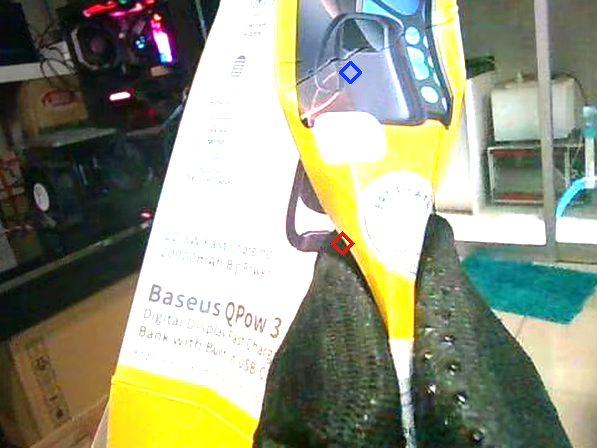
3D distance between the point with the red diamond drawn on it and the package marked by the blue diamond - 0.029m
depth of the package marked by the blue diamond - 0.085m
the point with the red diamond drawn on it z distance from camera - 0.084m
